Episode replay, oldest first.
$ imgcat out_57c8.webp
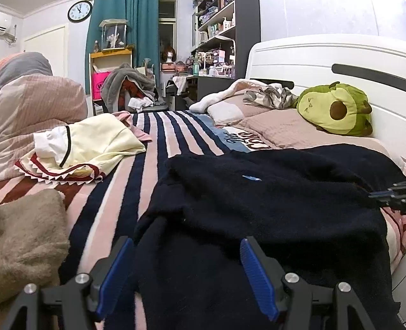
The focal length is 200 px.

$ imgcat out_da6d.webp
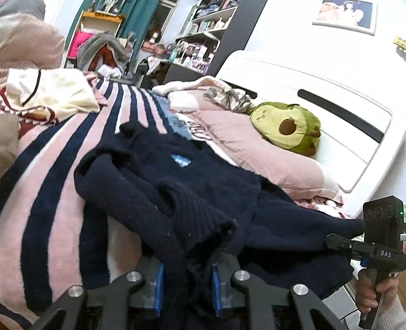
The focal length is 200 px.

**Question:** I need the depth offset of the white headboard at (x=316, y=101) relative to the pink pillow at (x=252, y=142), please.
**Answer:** approximately 16.1 centimetres

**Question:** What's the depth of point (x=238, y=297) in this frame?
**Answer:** approximately 6.7 centimetres

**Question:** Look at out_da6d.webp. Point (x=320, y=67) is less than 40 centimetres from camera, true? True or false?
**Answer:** false

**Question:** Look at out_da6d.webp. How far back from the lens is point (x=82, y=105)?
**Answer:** approximately 50.6 centimetres

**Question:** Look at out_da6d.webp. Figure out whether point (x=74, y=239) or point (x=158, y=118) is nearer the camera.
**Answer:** point (x=74, y=239)

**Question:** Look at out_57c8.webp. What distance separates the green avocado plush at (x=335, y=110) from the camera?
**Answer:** approximately 62.8 centimetres

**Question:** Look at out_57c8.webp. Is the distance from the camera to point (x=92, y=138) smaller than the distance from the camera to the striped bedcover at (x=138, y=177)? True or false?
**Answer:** false

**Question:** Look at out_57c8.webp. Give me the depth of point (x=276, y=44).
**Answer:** approximately 113.1 centimetres

